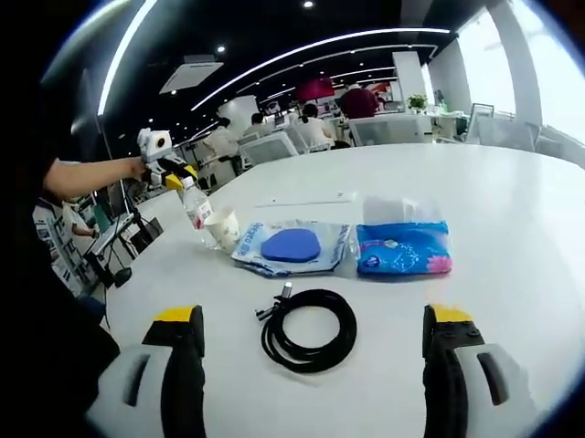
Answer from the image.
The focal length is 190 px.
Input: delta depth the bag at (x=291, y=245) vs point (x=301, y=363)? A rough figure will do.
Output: Approximately 18 centimeters
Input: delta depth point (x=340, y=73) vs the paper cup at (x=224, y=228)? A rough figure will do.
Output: Approximately 389 centimeters
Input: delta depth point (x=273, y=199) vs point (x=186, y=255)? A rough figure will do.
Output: Approximately 15 centimeters
